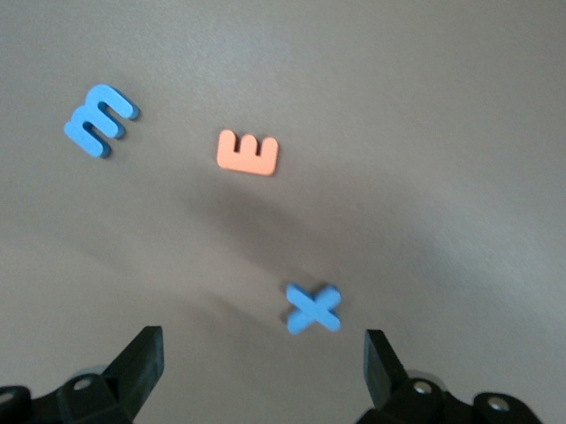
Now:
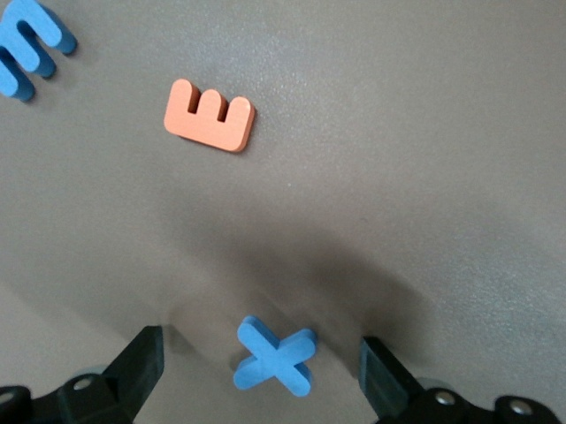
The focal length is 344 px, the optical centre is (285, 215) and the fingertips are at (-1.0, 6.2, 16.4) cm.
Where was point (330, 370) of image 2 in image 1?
[351, 310]
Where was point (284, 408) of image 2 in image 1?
[325, 341]
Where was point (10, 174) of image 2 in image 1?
[97, 212]
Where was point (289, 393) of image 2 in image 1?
[327, 330]
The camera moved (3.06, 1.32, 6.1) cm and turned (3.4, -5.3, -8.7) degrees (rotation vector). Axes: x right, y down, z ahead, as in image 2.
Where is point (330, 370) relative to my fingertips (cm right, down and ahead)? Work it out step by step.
Match in image 1: (351, 310)
Lens distortion: small
Without the rotation = (351, 310) rotated by (-3.4, 5.3, 8.7) degrees = (369, 346)
Disparity in x = 369 - 330 = 39 px
Pixels from centre = 369 - 285 = 84 px
Depth = (focal length * move right - pixels from centre * move ahead) / disparity = (344 * 3.06 - 84 * 6.1) / 39 = (1052.64 - 512.4) / 39 = 540.24 / 39 = 13.9 cm
Right of the camera = (x - centre x) * depth / focal length = (330 - 285) * 13.9 / 344 = 1.8 cm
Down from the camera = (y - centre y) * depth / focal length = (370 - 215) * 13.9 / 344 = 6.3 cm
Offset = (right, down, depth) - fingertips = (1.8, 6.3, 13.9) - (-1.0, 6.2, 16.4) = (2.8, 0.1, -2.5) cm
Would the fingertips close on that exact spot? maybe
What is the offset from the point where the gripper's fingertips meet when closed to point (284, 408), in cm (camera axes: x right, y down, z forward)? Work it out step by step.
Match in image 1: (325, 341)
Lens distortion: small
Without the rotation = (325, 341) rotated by (-3.4, 5.3, 8.7) degrees = (337, 374)
Disparity in x = 337 - 284 = 53 px
Pixels from centre = 337 - 285 = 52 px
Depth = (focal length * move right - pixels from centre * move ahead) / disparity = (344 * 3.06 - 52 * 6.1) / 53 = (1052.64 - 317.2) / 53 = 735.44 / 53 = 13.9 cm
Right of the camera = (x - centre x) * depth / focal length = (284 - 285) * 13.9 / 344 = 0.0 cm
Down from the camera = (y - centre y) * depth / focal length = (408 - 215) * 13.9 / 344 = 7.8 cm
Offset = (right, down, depth) - fingertips = (0.0, 7.8, 13.9) - (-1.0, 6.2, 16.4) = (1.0, 1.6, -2.5) cm
Would the fingertips close on that exact spot? maybe
